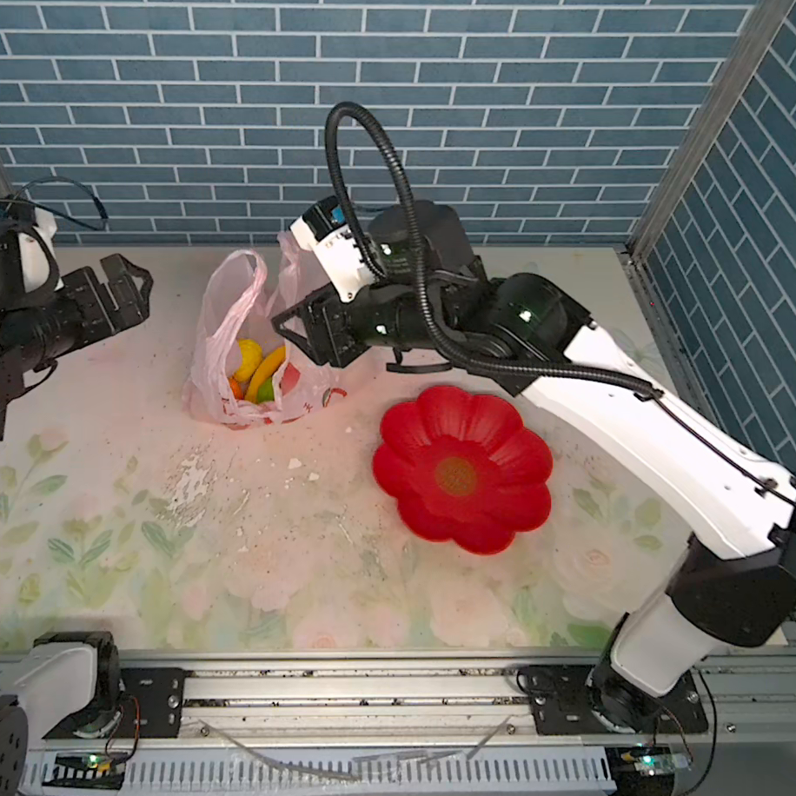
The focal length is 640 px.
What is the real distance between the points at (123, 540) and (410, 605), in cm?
39.4
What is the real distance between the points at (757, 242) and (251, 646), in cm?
91.8
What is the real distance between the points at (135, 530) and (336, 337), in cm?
49.7
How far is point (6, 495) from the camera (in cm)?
91.5
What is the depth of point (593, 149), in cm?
110.5
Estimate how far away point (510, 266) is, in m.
1.21
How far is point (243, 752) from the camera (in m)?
0.72
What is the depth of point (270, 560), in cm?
86.1
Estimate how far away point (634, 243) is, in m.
1.26
